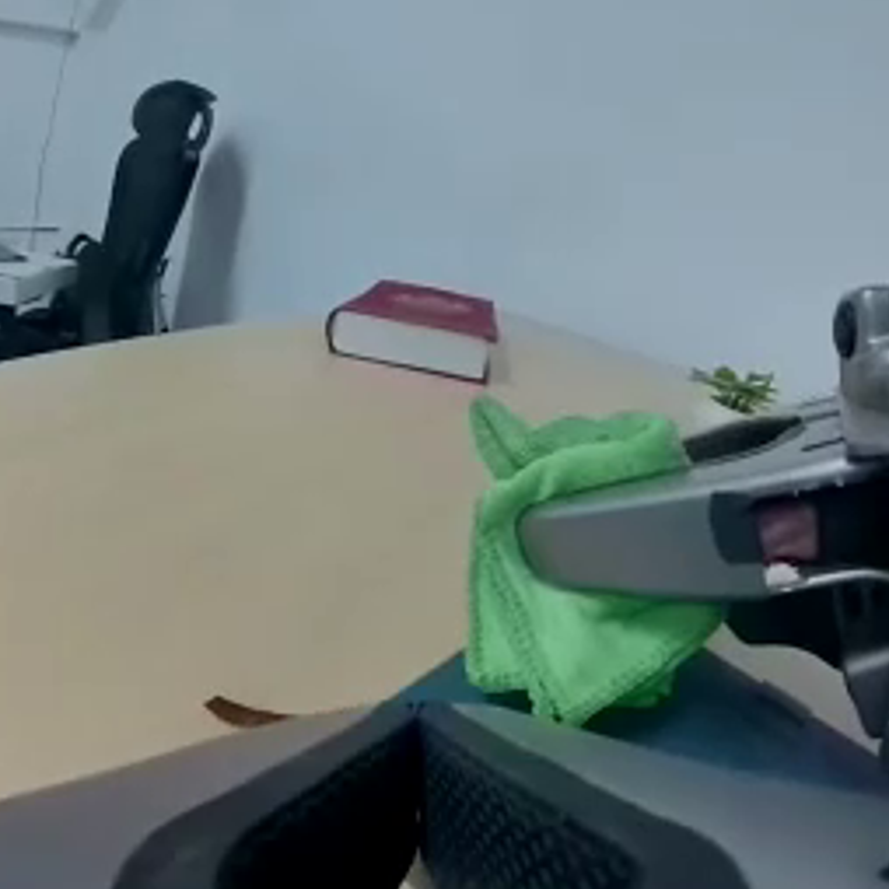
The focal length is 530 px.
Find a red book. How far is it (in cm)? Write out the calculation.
Position in the image: (393, 323)
Edge pixels: (336, 311), (494, 342)
Size in the image = sqrt((494 - 336)**2 + (342 - 311)**2) = 161 px
Physical size ~ 16.5 cm
Depth = focal length * physical size / size in the image = 530 * 16.5 / 161 = 54.3 cm
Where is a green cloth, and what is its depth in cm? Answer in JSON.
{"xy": [582, 649], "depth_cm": 15.2}
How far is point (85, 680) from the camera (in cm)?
15.9
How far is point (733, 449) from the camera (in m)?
0.176
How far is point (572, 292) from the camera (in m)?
1.045
